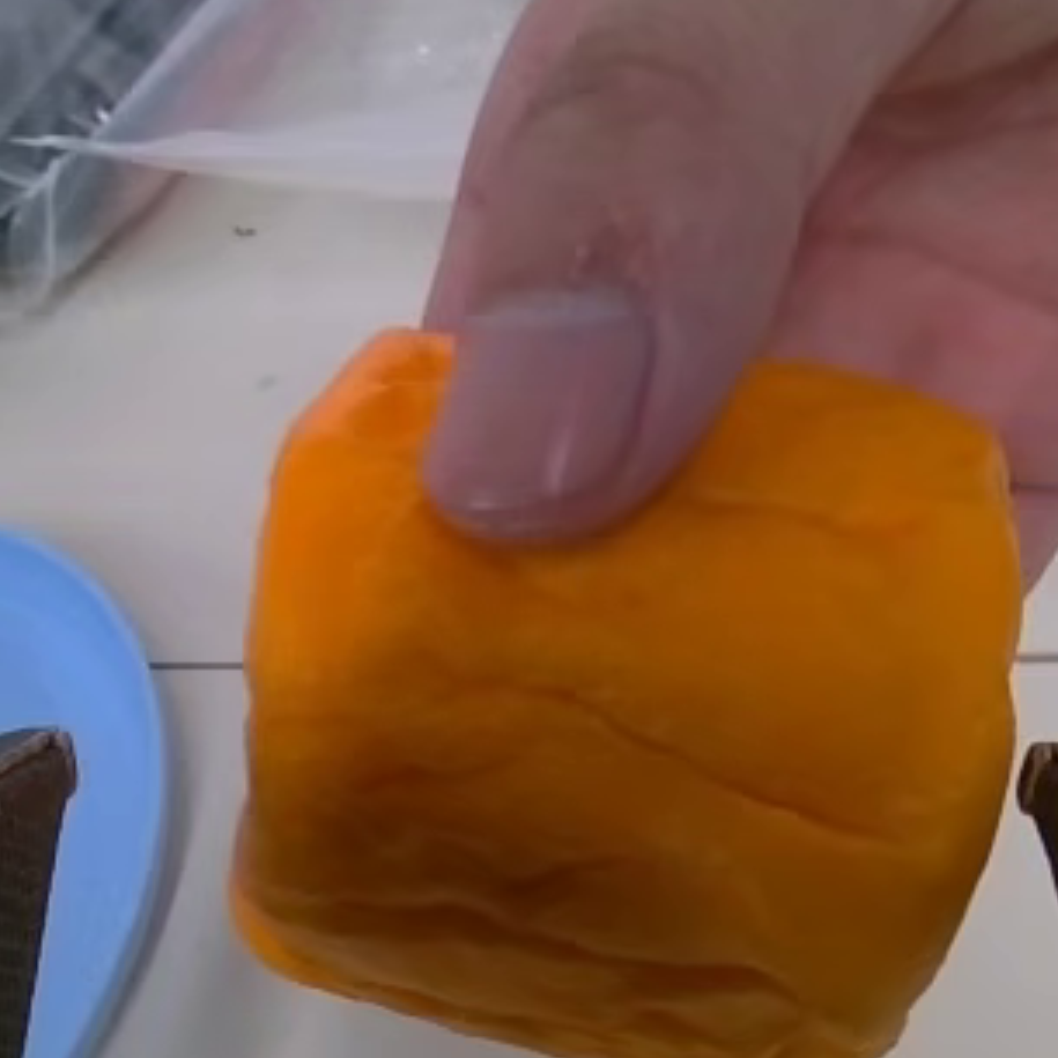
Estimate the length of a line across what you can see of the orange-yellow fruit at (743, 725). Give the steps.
Physical span ≈ 5.3 cm
Endpoints: (247, 683), (1011, 749)
Span in pixels = sqrt((1011 - 247)^2 + (749 - 683)^2) = 767 px
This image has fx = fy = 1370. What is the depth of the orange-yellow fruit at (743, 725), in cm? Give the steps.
Depth = focal length * physical span / span in pixels = 1370 * 5.3 / 767 = 9.5 cm
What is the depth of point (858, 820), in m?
0.091
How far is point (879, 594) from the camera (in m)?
0.090
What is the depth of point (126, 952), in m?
0.260
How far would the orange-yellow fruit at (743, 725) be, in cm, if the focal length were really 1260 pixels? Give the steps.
Depth = focal length * physical span / span in pixels = 1260 * 5.3 / 767 = 8.7 cm
